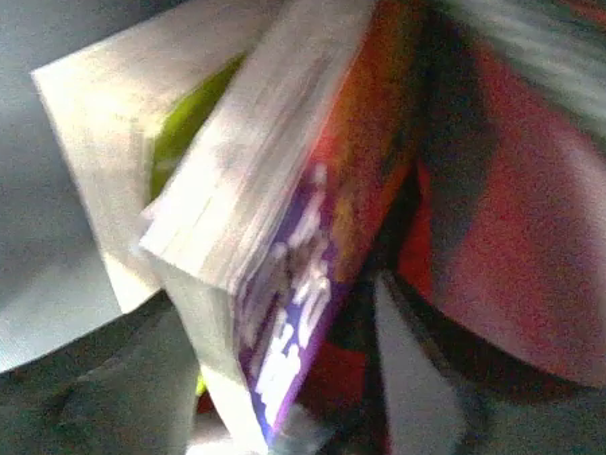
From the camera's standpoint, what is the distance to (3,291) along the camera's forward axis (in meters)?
0.143

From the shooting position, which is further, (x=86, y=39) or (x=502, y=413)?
(x=86, y=39)

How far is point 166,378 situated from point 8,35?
8.7cm

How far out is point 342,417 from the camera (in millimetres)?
211

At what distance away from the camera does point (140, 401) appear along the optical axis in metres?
0.085

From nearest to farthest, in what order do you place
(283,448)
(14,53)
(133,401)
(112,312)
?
(133,401) < (14,53) < (112,312) < (283,448)

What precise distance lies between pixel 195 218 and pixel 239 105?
0.025 meters

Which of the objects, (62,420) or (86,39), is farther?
(86,39)

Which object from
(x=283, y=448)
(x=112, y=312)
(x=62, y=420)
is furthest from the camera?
(x=283, y=448)

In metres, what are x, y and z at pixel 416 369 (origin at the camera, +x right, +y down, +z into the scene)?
(0.018, 0.022, 0.084)

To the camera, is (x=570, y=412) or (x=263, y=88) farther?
(x=263, y=88)

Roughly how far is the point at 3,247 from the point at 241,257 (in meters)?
0.078

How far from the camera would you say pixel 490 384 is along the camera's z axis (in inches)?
2.80

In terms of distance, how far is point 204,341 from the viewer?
0.384 ft

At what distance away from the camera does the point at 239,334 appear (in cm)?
10.9

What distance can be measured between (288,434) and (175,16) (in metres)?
0.154

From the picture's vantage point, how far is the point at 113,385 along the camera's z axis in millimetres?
75

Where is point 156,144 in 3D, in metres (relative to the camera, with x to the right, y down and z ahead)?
(-0.032, -0.018, 0.115)

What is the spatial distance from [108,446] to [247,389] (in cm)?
5.5

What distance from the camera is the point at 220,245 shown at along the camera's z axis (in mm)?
98

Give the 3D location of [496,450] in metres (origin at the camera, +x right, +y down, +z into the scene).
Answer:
(0.018, 0.021, 0.050)

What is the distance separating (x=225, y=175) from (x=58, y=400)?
0.172 ft

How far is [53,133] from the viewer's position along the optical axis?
0.138 meters
